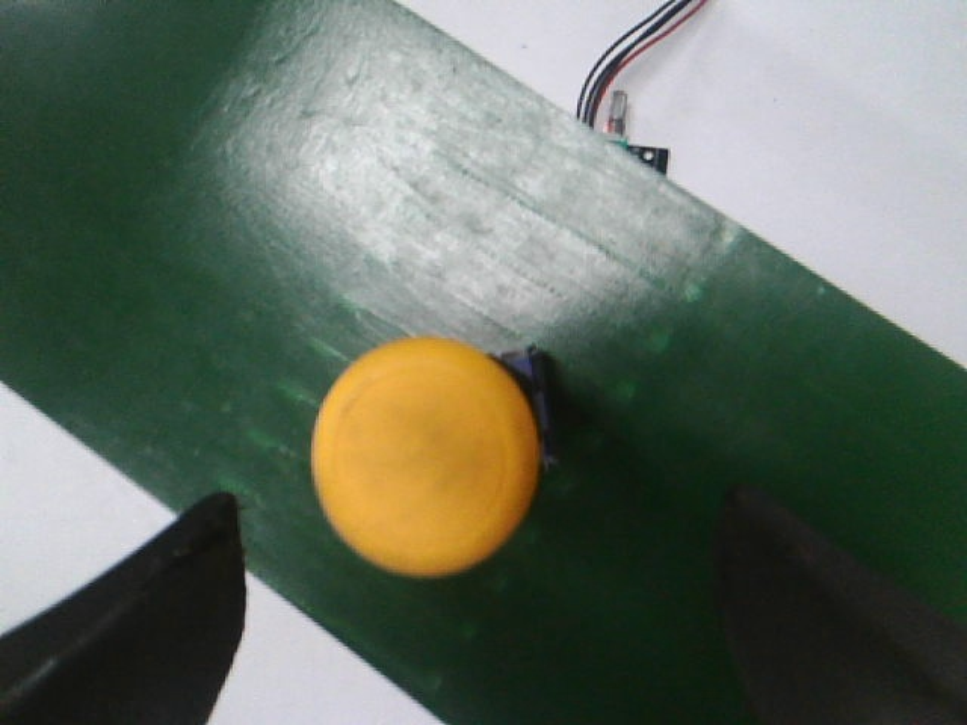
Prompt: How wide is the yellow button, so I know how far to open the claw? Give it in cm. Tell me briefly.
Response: The breadth of the yellow button is about 3.7 cm.

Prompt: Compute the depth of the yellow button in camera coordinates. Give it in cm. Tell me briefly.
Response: The yellow button sits 11.6 cm from the camera.

